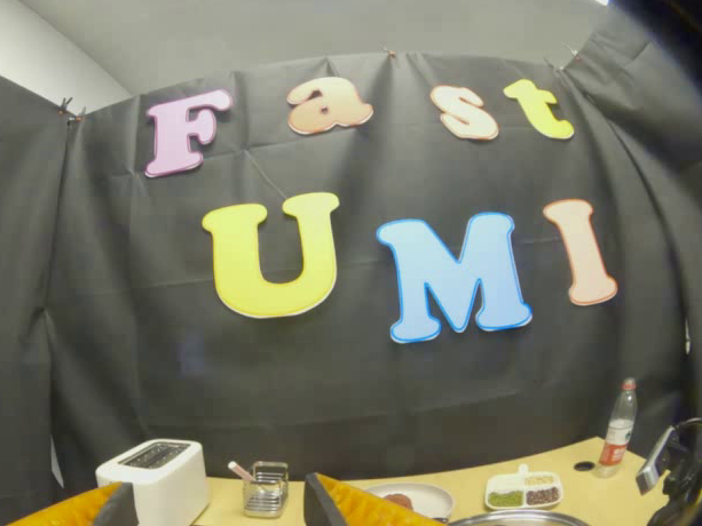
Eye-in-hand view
In terms of distance to the camera, between point 411,130 and point 337,41 the larger belongs to point 337,41.
Measured in 3D, the distance from point 93,273 to point 68,335 is 22 cm.
Measured from the camera, point 93,273 is 84 cm away.
A straight line from point 411,130 to point 321,161 would be 30 cm long.
